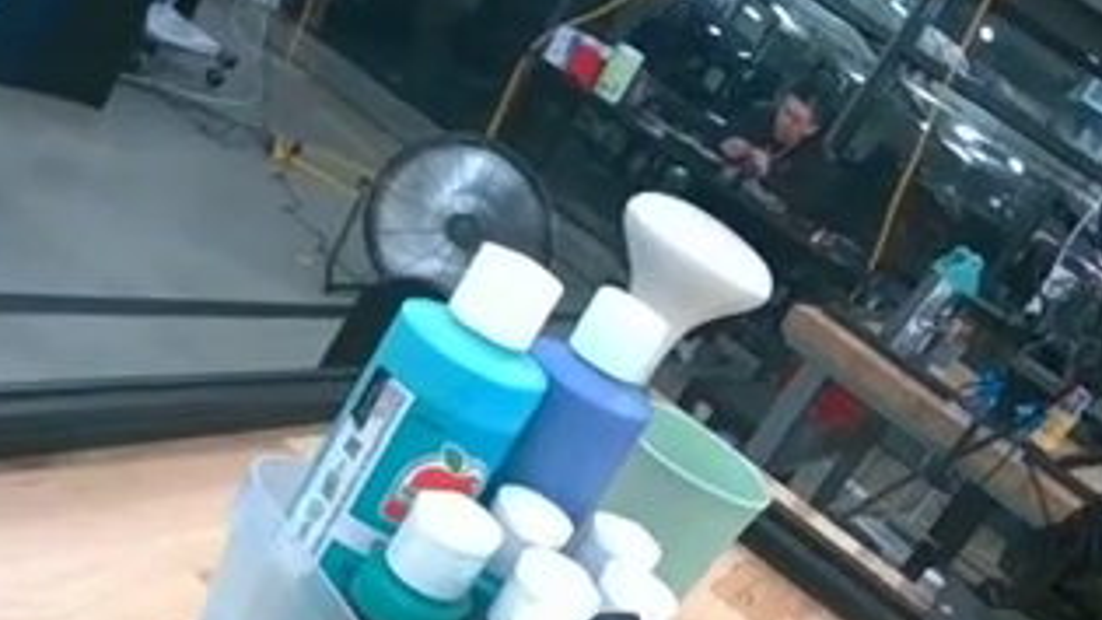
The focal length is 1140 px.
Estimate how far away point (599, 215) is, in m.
4.501
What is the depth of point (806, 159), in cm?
440.5
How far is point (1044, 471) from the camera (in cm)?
199.2
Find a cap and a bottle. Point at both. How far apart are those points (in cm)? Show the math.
Cap: pixel (505, 299), depth ≈ 33.2 cm
Bottle: pixel (449, 394), depth ≈ 32.6 cm
Gap in the image plane ≈ 3.2 cm
Depth gap = 33.2 - 32.6 = 0.6 cm
Total distance = √(gap in the image plane² + depth gap²) = √(3.2² + 0.6²) = 3.3 cm
